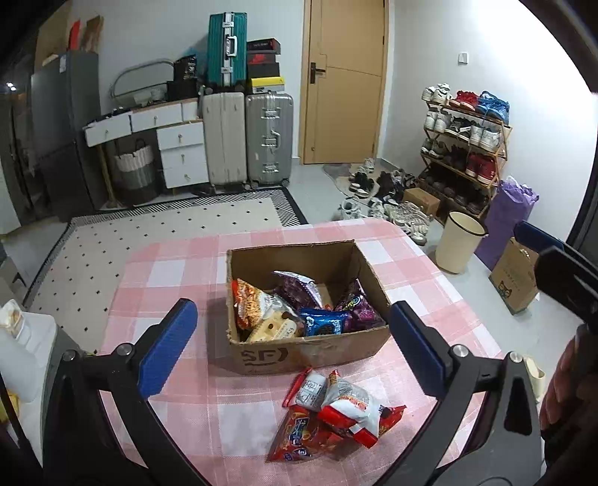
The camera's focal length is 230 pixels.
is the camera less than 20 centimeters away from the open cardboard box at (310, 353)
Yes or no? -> no
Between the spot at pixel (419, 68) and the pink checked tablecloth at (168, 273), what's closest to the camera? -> I'd say the pink checked tablecloth at (168, 273).
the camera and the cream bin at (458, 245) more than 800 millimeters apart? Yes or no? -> yes
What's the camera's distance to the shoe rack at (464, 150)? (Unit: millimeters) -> Its depth is about 1486 millimeters.
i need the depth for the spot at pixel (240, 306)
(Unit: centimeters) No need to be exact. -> Maybe 35 centimeters.
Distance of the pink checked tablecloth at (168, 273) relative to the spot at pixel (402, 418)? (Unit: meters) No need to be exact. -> Estimated: 0.57 meters.
